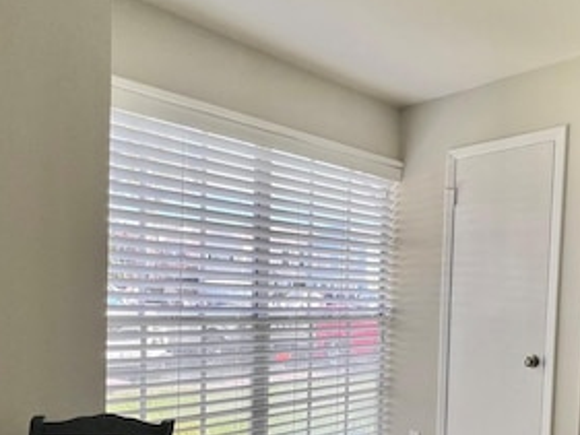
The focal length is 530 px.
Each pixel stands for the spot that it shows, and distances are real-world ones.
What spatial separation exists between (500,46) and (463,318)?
1438mm

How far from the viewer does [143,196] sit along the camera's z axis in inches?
99.4

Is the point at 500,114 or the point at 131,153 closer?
the point at 131,153

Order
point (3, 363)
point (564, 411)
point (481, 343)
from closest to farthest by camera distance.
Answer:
point (3, 363) < point (564, 411) < point (481, 343)

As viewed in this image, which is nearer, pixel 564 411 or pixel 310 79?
pixel 564 411

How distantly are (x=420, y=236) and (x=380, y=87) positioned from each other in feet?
2.97

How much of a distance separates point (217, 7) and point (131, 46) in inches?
15.8

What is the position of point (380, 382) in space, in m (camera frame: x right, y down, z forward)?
(0.61, 1.09, 3.33)

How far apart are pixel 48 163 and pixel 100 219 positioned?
0.72 feet

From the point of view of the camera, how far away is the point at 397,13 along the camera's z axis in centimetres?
244

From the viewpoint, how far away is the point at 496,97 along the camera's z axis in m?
3.01

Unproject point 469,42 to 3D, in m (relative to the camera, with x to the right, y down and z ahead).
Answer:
(0.87, -0.81, 2.61)

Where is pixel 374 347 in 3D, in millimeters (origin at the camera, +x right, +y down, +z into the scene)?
(561, 851, 3322)

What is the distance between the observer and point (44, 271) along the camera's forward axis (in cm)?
186

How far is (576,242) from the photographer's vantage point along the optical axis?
8.05ft

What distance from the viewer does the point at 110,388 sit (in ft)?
7.66

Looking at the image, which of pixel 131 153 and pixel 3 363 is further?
pixel 131 153

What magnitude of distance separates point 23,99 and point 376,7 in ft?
4.53

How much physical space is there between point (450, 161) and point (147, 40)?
169 cm

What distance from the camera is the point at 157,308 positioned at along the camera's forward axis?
98.5 inches

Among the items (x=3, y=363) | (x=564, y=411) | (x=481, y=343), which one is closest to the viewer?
(x=3, y=363)

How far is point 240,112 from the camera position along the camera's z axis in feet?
9.35

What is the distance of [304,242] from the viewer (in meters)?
3.02
